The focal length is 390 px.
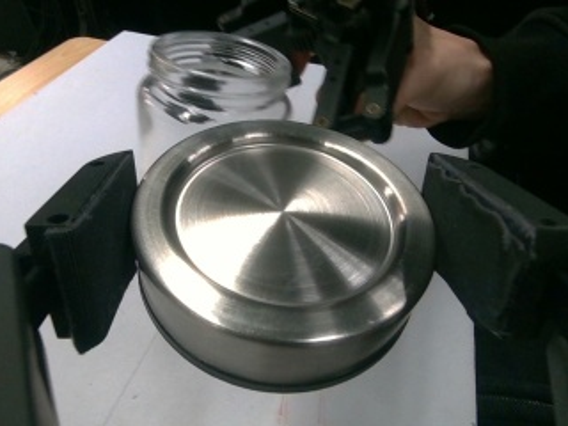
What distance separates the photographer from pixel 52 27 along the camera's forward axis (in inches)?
55.09

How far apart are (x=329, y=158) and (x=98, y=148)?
1.128ft

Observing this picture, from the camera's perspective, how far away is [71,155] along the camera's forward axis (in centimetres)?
37.3

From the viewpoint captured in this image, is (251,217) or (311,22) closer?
(251,217)

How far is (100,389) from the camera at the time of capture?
0.225 metres

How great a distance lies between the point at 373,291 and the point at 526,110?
0.774 feet

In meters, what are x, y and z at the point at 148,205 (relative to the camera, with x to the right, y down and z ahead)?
(-0.033, -0.002, 0.090)

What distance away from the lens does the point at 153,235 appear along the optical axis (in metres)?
0.085

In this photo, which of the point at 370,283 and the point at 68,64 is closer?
the point at 370,283

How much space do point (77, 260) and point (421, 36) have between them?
217 mm

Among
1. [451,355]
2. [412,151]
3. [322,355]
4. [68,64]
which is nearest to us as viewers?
[322,355]

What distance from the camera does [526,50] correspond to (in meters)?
0.247

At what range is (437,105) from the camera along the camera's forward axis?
24.0cm

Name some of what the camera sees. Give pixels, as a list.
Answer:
- jar (212,75)

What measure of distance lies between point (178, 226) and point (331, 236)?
0.118 feet

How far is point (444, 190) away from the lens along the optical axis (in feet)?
0.321

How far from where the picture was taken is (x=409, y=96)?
0.734 ft

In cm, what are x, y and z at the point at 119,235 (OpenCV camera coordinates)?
(-3.9, 0.5, 8.8)
